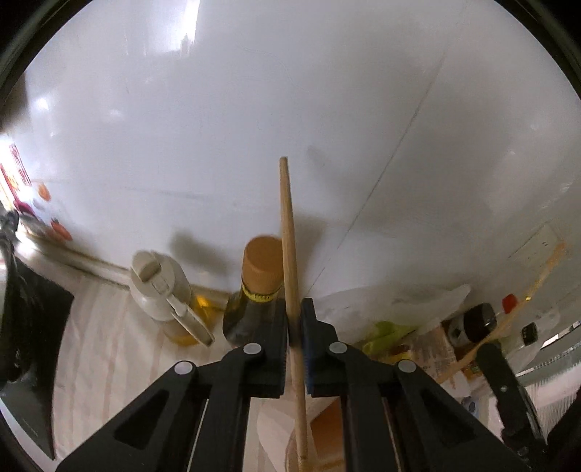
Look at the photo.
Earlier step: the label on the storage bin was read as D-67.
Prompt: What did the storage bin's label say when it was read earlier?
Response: The storage bin's label said D-67.

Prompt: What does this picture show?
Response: A black gripper holds a long thin wooden stick over a counter, with bottles and other kitchen items standing against a shiny pale wall.

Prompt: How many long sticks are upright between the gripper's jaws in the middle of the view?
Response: One

Prompt: Is pixel 439,294 or is the white tiled wall located at 254,126 the farther one from the camera?
Response: Pixel 439,294

Prompt: Would you say the dark sauce bottle located at 254,298 or pixel 330,362 is farther from the camera?
Response: The dark sauce bottle located at 254,298

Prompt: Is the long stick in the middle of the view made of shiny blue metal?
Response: No, it looks like light brown wood.

Prompt: Tell me the distance between the camera and the point located at 163,291.
Response: About 7.3 in

Prompt: How long would a straight line from the white tiled wall located at 254,126 to the point located at 163,291 be?
Response: About 6.5 in

